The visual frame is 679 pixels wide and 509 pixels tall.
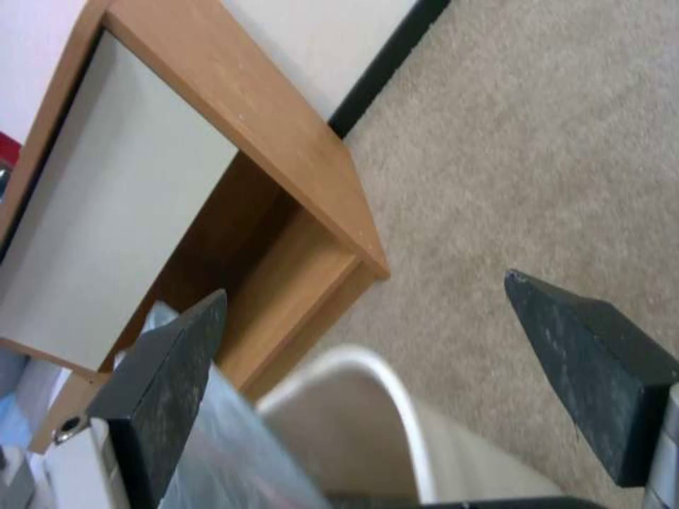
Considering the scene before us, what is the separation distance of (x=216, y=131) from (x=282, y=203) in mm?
376

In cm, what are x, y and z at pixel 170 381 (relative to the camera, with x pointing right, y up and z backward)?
(-4.4, -2.4, -8.8)

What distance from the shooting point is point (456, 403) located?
431 mm

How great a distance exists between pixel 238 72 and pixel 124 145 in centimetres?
18.3

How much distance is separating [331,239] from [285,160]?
16.6 centimetres

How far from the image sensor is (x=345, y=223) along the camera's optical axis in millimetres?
527

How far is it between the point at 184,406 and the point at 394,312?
0.473m

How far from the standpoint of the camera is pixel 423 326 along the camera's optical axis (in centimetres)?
50.1

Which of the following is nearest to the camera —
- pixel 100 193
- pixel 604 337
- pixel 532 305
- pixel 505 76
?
pixel 604 337

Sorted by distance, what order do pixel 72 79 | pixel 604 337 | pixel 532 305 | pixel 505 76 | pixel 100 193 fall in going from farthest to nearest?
pixel 505 76 → pixel 100 193 → pixel 72 79 → pixel 532 305 → pixel 604 337

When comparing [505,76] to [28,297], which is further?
[505,76]

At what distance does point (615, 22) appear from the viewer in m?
0.478

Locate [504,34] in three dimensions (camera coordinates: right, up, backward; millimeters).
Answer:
(295, 298, -614)

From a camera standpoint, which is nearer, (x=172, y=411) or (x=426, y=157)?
(x=172, y=411)

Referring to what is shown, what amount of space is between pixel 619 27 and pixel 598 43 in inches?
1.01

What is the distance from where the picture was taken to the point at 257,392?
694 mm

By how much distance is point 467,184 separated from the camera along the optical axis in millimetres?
549

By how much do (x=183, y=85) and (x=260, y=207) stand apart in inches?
17.79

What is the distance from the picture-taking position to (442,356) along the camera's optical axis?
46.5 centimetres

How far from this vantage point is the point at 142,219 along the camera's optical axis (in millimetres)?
440

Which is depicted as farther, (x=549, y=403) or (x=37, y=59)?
(x=37, y=59)

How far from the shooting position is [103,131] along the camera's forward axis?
1.223 feet

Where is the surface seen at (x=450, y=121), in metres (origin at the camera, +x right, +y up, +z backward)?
(0.202, 0.185, -0.628)
